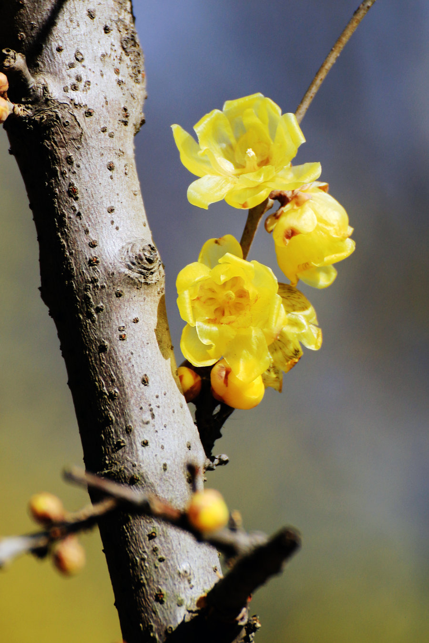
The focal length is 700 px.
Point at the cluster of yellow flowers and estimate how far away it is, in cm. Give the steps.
Location: (237, 284)
Edges: (250, 407), (260, 94)
Apparent span = sqrt((260 - 250)^2 + (407 - 94)^2) = 313 px
True span ≈ 5.5 cm
Depth = focal length * true span / apparent span = 700 * 5.5 / 313 = 12.3 cm
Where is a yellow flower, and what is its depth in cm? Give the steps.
Location: (244, 154)
Edges: (183, 163), (303, 142)
Apparent span = sqrt((303 - 183)^2 + (163 - 142)^2) = 122 px
True span ≈ 2.2 cm
Depth = focal length * true span / apparent span = 700 * 2.2 / 122 = 12.6 cm
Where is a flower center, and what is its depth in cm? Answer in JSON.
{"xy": [225, 302], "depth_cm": 12.2}
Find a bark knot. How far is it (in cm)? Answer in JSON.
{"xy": [143, 262], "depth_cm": 11.7}
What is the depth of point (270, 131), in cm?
12.7
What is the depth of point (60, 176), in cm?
12.0
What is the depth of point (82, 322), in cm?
11.4
